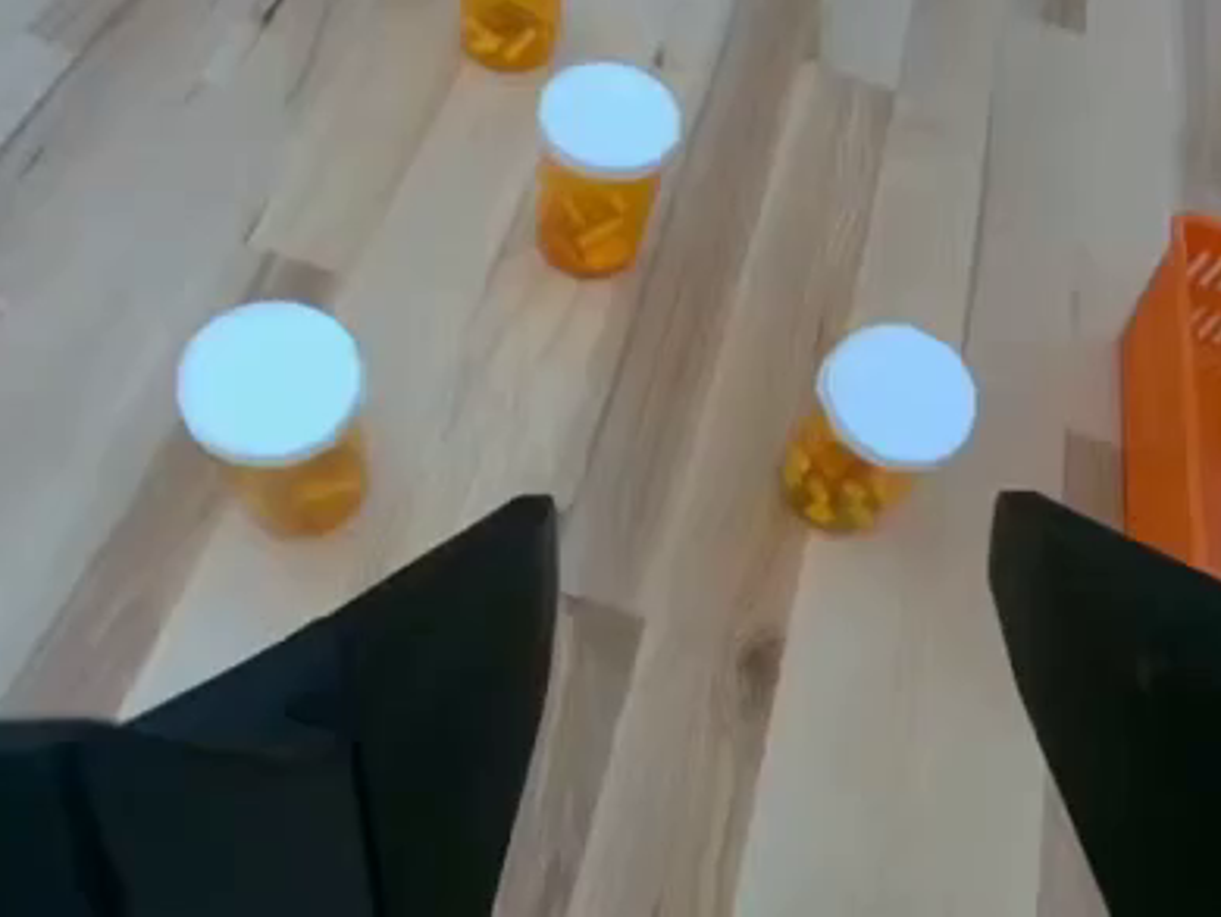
Q: To stop the white cap at (270,370) from being pushed sideways into the pill bottle at (890,417), which side of the white cap at (270,370) should a stopper go on, right or left, as the camera sees it?
A: right
Q: If the wrist camera rolled 180 degrees about its lens axis, on which side of the pill bottle at (890,417) would the white cap at (270,370) appear, left or right?
A: right
